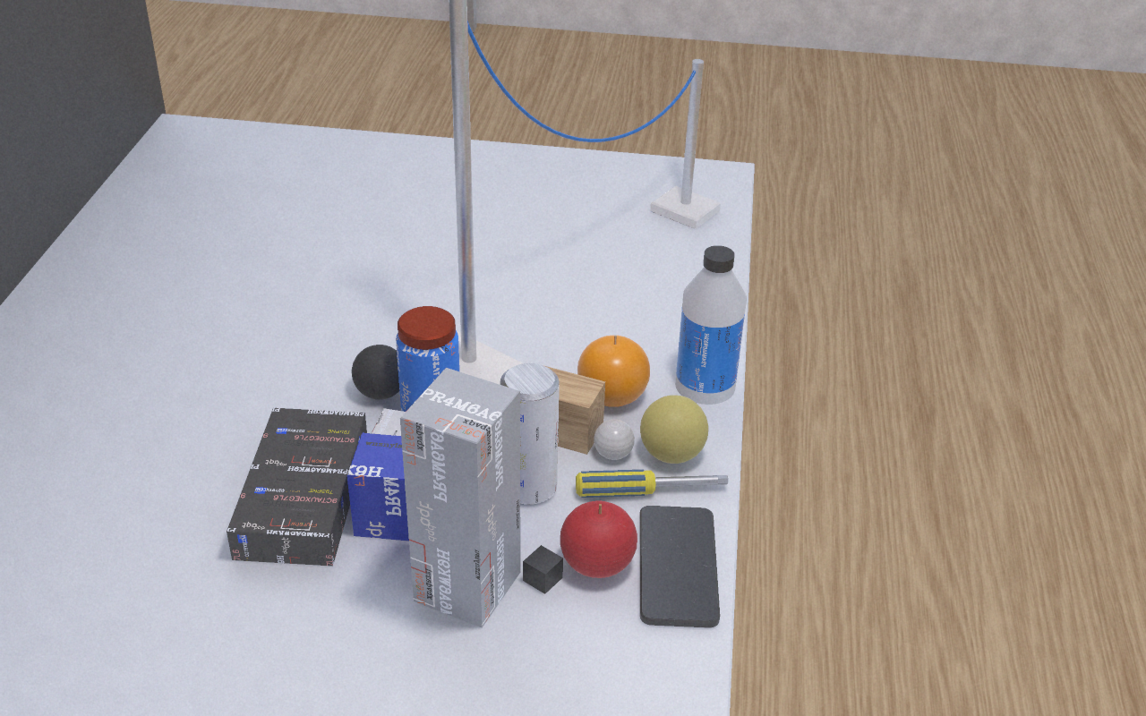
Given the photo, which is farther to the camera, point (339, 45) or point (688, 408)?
point (339, 45)

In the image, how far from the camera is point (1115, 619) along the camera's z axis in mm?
2290

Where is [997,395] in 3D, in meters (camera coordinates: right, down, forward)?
(0.905, 0.079, 2.787)

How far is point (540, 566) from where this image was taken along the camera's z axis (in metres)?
1.14

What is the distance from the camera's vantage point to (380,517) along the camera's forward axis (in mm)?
1177

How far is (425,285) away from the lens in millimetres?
1523

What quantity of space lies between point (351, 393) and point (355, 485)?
222 millimetres

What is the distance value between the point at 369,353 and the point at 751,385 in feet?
5.20

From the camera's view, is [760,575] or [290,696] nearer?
[290,696]

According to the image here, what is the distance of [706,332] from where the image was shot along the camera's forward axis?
1.30 metres

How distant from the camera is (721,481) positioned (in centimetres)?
124.6

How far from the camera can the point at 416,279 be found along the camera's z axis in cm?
153.1

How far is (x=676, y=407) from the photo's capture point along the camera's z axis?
1.25 metres

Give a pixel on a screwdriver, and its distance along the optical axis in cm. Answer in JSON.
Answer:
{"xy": [634, 482], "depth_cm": 123.3}

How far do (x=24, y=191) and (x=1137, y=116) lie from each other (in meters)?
3.33

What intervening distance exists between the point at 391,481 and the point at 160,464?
26.8 centimetres

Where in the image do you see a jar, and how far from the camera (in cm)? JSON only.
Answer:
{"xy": [424, 350], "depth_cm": 126.3}

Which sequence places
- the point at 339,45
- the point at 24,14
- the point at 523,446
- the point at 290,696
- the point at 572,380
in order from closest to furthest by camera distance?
the point at 290,696 → the point at 523,446 → the point at 572,380 → the point at 24,14 → the point at 339,45

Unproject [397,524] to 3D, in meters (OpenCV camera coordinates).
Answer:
(-0.159, 0.150, 1.180)
